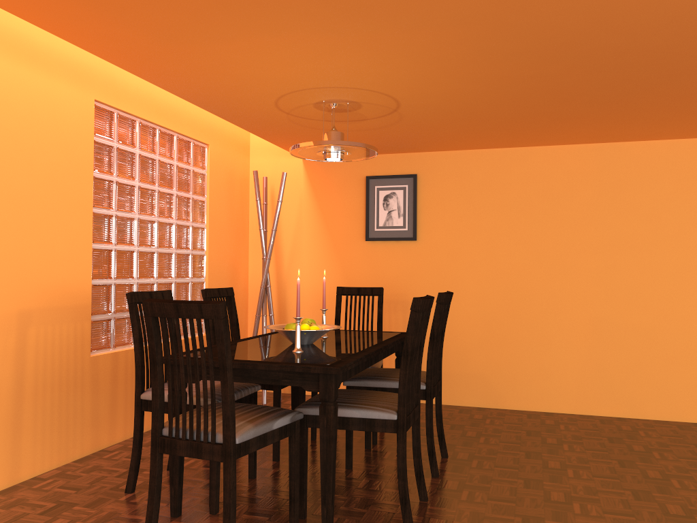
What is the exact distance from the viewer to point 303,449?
2.17 metres

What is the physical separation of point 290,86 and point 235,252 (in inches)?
73.0

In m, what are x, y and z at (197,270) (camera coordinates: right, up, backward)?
(-0.97, -0.06, -3.87)

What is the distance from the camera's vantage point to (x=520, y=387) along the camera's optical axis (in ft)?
12.9

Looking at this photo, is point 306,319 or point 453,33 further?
point 306,319

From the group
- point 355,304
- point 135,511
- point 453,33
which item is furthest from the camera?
point 355,304

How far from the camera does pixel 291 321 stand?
4404 millimetres

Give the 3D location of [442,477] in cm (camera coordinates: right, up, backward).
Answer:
(41, -94, -262)

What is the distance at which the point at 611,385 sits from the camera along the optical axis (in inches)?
148

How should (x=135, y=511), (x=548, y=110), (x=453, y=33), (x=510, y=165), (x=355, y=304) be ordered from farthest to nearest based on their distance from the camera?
(x=510, y=165) > (x=355, y=304) > (x=548, y=110) > (x=135, y=511) > (x=453, y=33)

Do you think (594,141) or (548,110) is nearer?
(548,110)

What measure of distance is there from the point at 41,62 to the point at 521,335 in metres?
3.09

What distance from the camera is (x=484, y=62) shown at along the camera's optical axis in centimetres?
237

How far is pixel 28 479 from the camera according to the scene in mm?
2547

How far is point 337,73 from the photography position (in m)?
2.51

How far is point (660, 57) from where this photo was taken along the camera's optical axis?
7.55 ft

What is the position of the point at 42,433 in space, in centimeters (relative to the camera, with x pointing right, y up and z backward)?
(-133, -75, -262)

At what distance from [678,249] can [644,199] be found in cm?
36

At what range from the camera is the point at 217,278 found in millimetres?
4068

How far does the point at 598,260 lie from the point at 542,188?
0.57m

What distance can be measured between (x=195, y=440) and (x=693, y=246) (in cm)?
320

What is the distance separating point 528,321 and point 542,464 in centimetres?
126

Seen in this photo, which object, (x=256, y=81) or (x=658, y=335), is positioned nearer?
(x=256, y=81)
